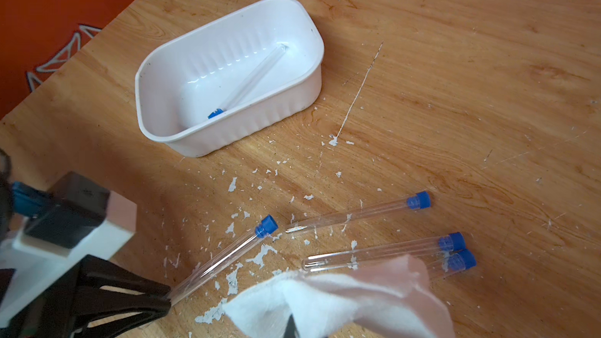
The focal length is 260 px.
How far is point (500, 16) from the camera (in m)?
0.371
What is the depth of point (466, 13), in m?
0.384
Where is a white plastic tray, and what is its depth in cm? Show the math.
Pixel: (188, 74)
Edge pixels: (204, 25), (253, 132)
Apparent size = √((253 - 204)² + (132 - 25)²) = 118 px
Actual size ≈ 17.1 cm
Depth = focal length · actual size / apparent size = 260 · 17.1 / 118 = 37.7 cm
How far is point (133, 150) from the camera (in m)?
0.393
